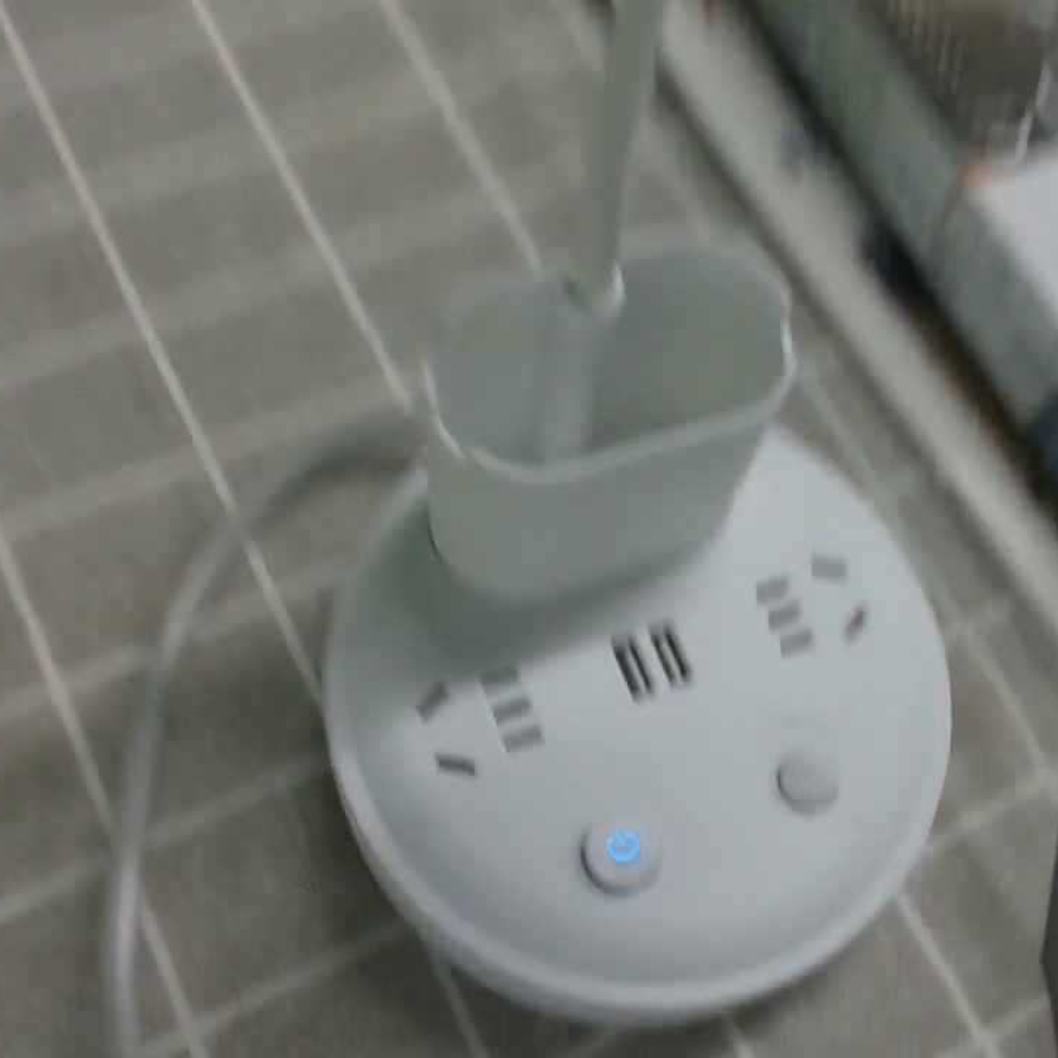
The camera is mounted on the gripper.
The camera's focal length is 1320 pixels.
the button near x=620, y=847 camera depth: 0.28 metres
